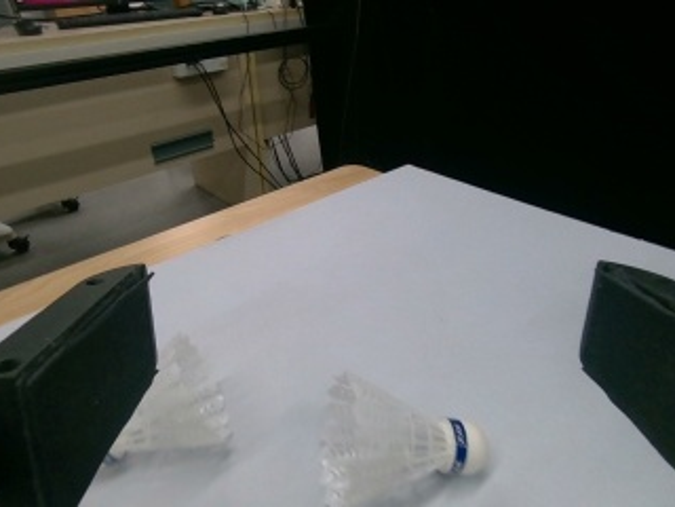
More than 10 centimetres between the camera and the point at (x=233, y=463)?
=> Yes.
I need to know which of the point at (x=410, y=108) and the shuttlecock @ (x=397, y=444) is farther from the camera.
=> The point at (x=410, y=108).
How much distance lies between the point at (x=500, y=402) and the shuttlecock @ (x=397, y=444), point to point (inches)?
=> Roughly 3.5 inches.
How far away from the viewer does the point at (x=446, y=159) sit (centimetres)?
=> Roughly 116.4 centimetres.
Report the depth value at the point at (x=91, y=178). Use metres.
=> Roughly 1.319 metres.
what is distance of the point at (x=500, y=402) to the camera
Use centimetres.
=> Roughly 26.9 centimetres.
